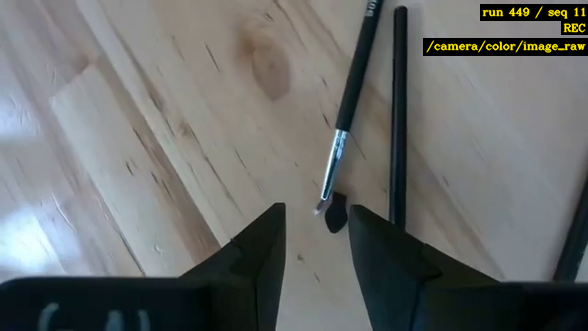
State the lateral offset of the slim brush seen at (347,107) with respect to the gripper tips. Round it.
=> 1 centimeter to the right
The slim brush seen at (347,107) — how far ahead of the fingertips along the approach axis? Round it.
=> 3 centimeters
